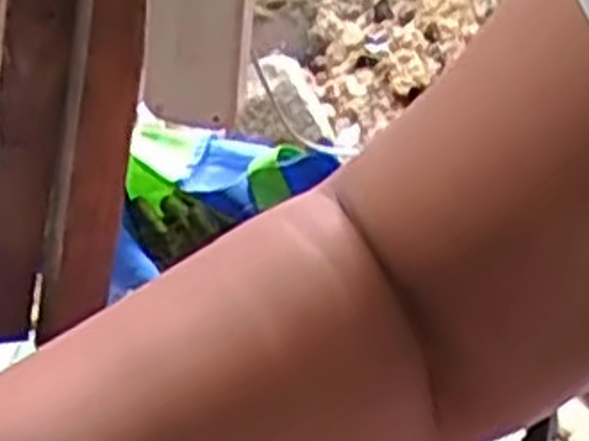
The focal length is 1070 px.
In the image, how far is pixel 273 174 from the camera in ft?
2.671

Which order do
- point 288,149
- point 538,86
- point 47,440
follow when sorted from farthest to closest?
point 288,149
point 538,86
point 47,440

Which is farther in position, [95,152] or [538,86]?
[95,152]

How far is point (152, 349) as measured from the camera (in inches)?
11.28

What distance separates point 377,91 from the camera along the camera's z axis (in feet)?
5.231

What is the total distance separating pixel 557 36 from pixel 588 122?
0.024 meters

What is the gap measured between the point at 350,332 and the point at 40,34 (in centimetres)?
40.7

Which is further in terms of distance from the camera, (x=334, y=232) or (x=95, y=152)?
(x=95, y=152)

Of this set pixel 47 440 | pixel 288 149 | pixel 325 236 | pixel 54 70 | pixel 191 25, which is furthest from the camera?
pixel 288 149

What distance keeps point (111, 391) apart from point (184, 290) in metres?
0.051

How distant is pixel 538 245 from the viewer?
0.298 metres

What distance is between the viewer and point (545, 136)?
291mm

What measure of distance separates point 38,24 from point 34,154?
3.84 inches

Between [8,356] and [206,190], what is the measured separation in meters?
0.360

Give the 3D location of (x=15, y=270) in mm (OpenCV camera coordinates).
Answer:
(-197, 35, 741)

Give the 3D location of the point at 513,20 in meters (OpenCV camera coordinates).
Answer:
(0.062, -0.057, 0.306)

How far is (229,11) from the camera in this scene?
59.1 cm

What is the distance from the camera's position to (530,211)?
0.296 meters

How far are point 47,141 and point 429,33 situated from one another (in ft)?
3.174

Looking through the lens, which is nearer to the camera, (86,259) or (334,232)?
(334,232)

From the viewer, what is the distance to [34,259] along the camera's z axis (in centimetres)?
75.1

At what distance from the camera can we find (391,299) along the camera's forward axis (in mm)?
316

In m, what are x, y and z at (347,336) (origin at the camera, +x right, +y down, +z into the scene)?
(0.015, 0.033, 0.305)
